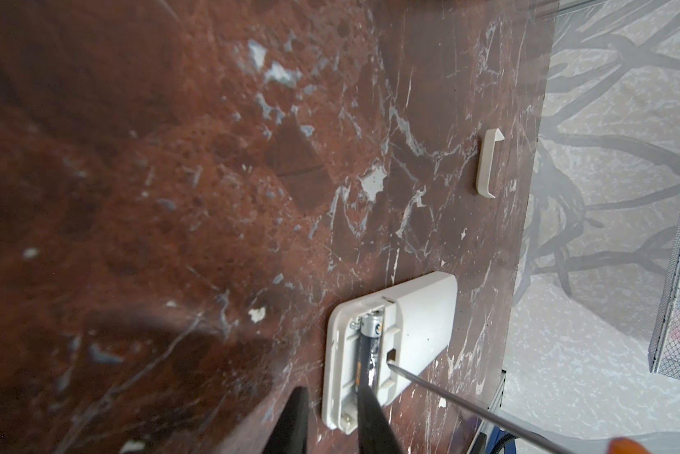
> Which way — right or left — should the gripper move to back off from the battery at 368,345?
left
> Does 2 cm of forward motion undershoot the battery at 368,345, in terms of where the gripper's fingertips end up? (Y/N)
Y
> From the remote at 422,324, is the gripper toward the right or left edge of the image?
left
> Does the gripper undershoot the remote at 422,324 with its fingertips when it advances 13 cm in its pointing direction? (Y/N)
N
